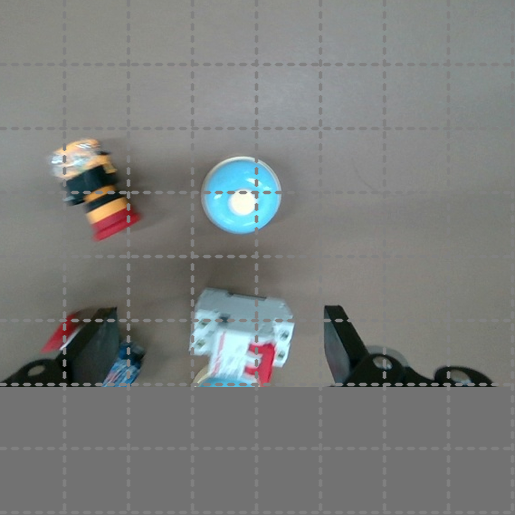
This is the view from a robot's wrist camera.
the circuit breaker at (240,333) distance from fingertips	10 cm
